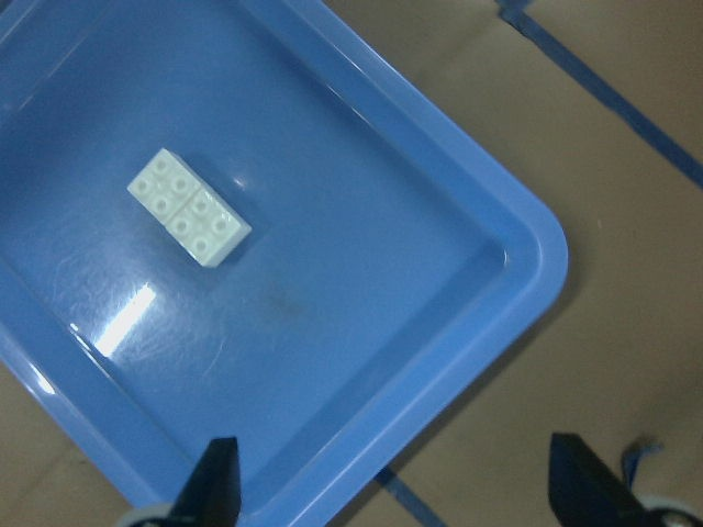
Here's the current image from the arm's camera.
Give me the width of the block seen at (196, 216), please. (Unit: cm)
roughly 3.3 cm
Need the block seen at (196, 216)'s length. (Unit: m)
roughly 0.066 m
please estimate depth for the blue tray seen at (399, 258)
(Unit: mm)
roughly 287 mm
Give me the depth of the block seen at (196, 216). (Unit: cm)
roughly 28.0 cm
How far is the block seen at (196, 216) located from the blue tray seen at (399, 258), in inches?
roughly 4.5 in
